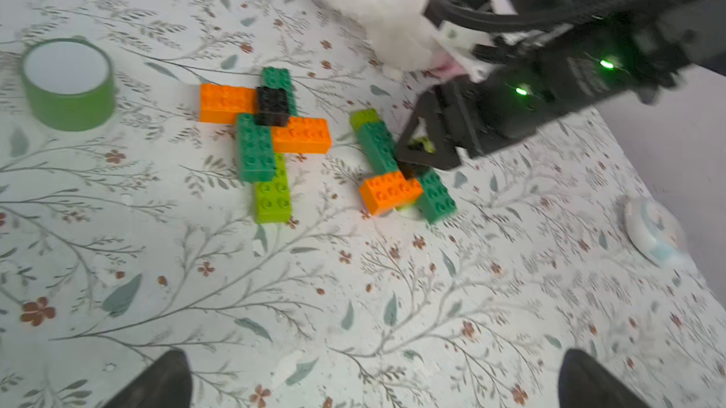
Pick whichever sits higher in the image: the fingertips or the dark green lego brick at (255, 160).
In the image, the dark green lego brick at (255, 160) appears higher than the fingertips.
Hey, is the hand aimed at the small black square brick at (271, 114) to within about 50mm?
No
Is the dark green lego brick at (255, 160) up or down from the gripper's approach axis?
In the gripper's frame, pointing straight at the dark green lego brick at (255, 160) requires the gripper to move down.
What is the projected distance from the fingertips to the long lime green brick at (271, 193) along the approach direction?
The long lime green brick at (271, 193): 25.0cm.
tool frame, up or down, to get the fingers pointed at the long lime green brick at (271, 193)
In gripper coordinates, pointing straight at the long lime green brick at (271, 193) requires the gripper to move down.
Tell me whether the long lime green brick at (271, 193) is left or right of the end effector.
left
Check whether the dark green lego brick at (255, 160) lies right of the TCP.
No
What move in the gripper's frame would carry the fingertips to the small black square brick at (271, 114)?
It's 10.7cm left, 5.3cm down and 28.9cm forward in the gripper's frame.
